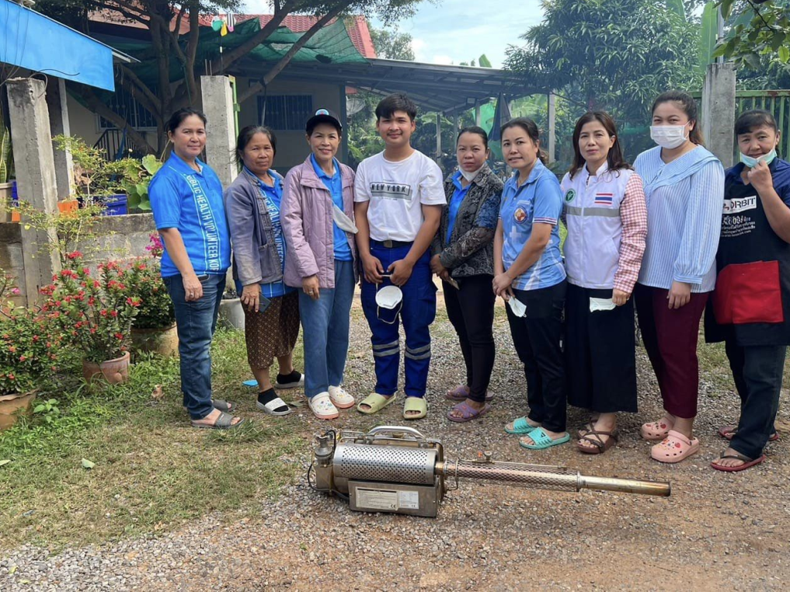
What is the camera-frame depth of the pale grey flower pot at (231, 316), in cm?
569.1
